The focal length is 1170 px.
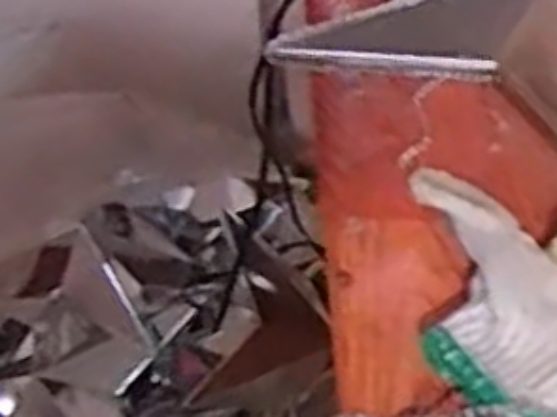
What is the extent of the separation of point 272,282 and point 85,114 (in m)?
0.216

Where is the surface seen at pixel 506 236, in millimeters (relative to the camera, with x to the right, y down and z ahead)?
(94, 12, 475)

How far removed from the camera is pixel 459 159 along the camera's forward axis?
53.2 cm

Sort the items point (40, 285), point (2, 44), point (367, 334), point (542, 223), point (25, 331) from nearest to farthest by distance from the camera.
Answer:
point (367, 334) < point (542, 223) < point (40, 285) < point (25, 331) < point (2, 44)

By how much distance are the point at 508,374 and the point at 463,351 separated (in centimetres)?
1.9

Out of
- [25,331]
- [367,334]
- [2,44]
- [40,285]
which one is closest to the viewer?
[367,334]

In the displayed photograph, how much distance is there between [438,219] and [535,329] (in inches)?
3.20

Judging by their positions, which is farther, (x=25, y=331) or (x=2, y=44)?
(x=2, y=44)

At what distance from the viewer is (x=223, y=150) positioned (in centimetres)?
98.1

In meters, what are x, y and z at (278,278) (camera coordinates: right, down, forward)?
(0.000, 0.061, 1.017)

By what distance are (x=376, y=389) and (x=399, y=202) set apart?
96 mm

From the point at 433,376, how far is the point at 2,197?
551 millimetres

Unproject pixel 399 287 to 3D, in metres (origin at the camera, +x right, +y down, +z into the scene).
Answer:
(0.050, 0.033, 0.483)

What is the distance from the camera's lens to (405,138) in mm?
533

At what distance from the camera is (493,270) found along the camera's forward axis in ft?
1.508

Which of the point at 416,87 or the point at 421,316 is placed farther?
the point at 416,87

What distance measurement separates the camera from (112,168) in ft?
3.026

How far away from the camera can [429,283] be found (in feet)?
1.587

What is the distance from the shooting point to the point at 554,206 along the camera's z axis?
512 millimetres

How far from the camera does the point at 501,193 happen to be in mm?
525

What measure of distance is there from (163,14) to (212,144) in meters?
0.755

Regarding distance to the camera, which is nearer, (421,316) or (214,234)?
(421,316)

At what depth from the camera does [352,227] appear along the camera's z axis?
0.500 m
